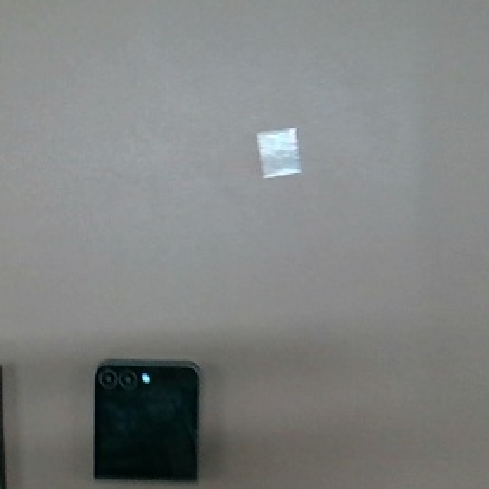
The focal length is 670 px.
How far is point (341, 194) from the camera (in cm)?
44.4
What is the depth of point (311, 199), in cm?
44.5
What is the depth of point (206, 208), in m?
0.45
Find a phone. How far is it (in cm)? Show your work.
Pixel: (149, 400)
Endpoints: (145, 478), (148, 361)
Apparent size = sqrt((148 - 145)^2 + (478 - 361)^2) = 117 px
Actual size: about 8.1 cm
Depth = focal length * actual size / apparent size = 670 * 8.1 / 117 = 46.4 cm
